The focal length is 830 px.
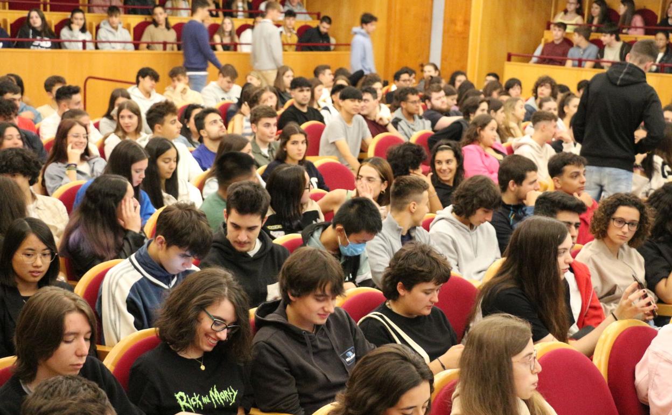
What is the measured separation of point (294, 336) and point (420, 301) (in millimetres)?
497

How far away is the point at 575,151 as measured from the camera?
23.7 feet

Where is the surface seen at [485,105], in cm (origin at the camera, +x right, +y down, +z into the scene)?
(135, -92, 750)

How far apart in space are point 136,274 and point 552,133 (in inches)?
172

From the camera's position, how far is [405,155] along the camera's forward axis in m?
5.17

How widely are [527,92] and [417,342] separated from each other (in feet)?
32.4

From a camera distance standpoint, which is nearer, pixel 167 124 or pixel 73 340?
pixel 73 340

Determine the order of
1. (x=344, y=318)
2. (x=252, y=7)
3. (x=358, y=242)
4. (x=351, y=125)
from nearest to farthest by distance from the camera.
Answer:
1. (x=344, y=318)
2. (x=358, y=242)
3. (x=351, y=125)
4. (x=252, y=7)

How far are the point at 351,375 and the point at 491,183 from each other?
2182 mm

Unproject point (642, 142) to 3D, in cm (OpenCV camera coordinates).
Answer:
(209, -44, 564)

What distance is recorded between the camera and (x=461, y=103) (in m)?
8.69

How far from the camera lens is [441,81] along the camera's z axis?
953 cm

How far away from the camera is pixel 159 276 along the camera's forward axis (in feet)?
9.95

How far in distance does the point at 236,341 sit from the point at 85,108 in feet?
27.9

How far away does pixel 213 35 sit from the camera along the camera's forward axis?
1252cm

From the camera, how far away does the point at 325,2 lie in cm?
1473

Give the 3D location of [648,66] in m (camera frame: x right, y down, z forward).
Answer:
(2.08, -0.94, 5.51)

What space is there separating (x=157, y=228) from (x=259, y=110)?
3133 millimetres

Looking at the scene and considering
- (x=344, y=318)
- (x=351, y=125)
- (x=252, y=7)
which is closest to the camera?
(x=344, y=318)

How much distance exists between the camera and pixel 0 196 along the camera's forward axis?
135 inches

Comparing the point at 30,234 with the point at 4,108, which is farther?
the point at 4,108

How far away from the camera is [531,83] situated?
12125mm
